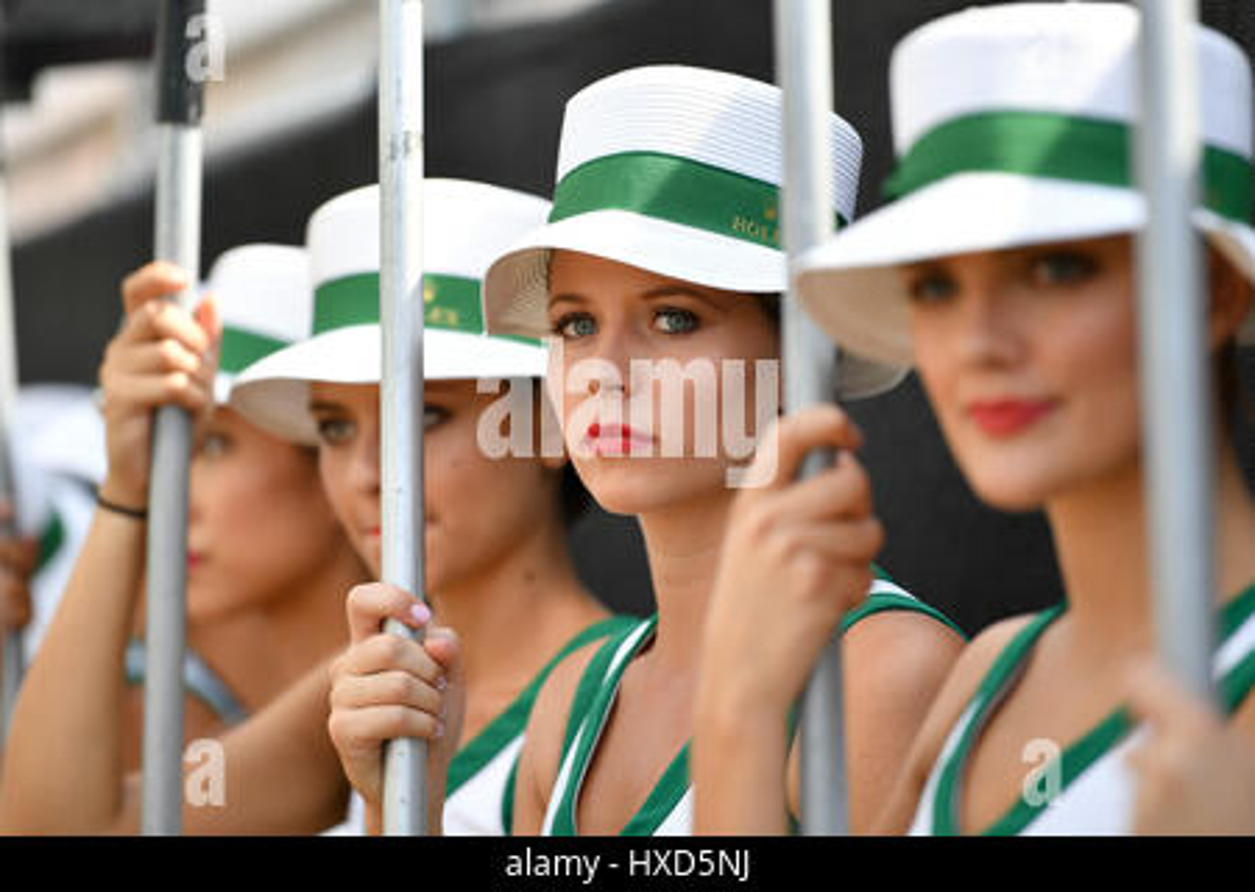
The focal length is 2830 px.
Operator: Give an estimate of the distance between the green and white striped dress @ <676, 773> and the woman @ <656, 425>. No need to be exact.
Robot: ~0.2 metres
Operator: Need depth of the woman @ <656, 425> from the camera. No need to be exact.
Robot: ~1.7 metres
